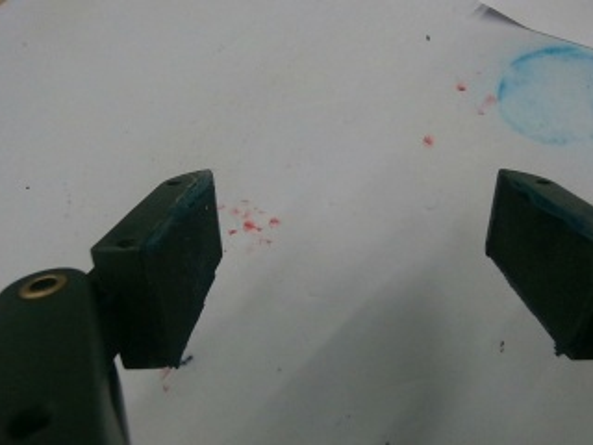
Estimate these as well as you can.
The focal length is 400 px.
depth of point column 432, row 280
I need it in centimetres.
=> 12.4
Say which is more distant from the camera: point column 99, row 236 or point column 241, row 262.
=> point column 99, row 236
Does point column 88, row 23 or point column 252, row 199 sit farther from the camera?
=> point column 88, row 23
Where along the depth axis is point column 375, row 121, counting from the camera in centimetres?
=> 16.2
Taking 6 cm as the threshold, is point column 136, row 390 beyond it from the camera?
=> yep
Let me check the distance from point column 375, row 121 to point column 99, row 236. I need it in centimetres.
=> 12.7
